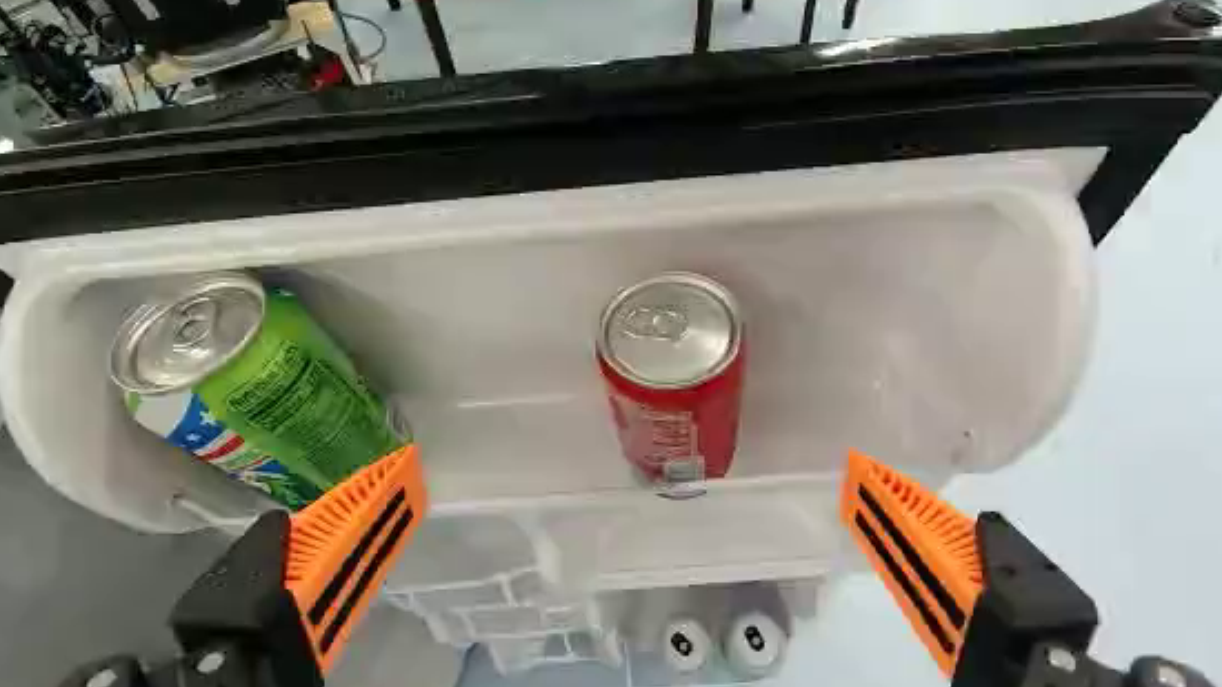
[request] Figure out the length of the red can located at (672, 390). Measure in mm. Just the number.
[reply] 89
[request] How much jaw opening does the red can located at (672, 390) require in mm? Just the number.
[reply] 49
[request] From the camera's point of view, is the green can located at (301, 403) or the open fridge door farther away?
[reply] green can
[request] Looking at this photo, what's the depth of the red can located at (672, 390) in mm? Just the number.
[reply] 182
